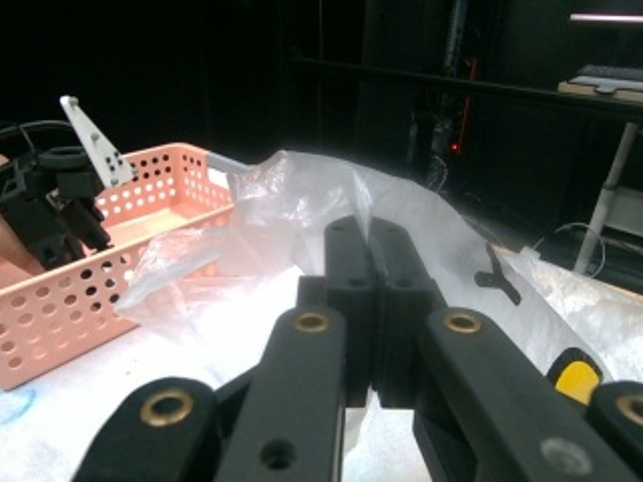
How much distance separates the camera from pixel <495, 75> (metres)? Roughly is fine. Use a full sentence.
The distance from the camera to pixel <495, 75> is 1.8 m.
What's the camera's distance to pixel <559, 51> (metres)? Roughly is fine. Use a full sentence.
The camera is separated from pixel <559, 51> by 1.6 m.
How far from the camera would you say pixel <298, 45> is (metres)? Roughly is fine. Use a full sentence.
In this image, the depth of pixel <298, 45> is roughly 1.4 m.
